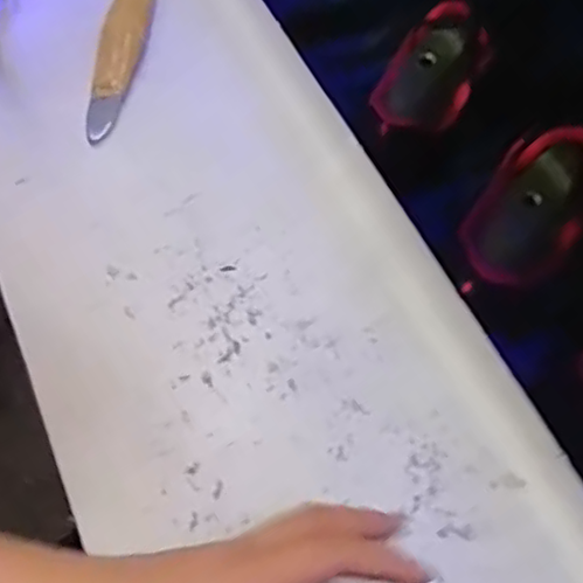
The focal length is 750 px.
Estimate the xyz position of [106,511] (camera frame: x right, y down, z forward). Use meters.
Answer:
(-0.100, 0.119, 0.399)

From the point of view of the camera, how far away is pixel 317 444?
1.432ft

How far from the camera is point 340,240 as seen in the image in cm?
50.5

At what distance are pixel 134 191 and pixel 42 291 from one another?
9.9cm

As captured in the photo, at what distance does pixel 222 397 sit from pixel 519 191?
24.4 centimetres

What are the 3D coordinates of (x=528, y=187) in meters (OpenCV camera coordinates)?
(0.156, -0.069, 0.511)

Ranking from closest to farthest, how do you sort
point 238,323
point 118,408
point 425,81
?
point 118,408 → point 238,323 → point 425,81

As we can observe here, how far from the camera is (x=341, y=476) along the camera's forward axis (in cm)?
42.9

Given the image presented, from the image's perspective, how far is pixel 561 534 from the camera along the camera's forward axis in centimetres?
42.5

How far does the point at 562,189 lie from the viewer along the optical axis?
503mm

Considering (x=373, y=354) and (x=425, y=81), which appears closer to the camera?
(x=373, y=354)

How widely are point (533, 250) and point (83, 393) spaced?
1.007 ft

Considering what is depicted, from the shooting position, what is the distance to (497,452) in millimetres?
444

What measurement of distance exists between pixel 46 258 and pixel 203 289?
0.103m

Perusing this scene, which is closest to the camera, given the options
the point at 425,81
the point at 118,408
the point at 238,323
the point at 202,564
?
the point at 202,564

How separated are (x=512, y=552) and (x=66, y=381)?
10.45 inches

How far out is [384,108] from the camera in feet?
1.809

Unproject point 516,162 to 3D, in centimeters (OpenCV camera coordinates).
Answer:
(15.5, -8.9, 53.6)

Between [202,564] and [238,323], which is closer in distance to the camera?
[202,564]

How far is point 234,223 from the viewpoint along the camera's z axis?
20.09 inches

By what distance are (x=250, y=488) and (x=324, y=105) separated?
298mm

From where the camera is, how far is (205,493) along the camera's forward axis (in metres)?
0.415

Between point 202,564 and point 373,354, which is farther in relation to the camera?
point 373,354
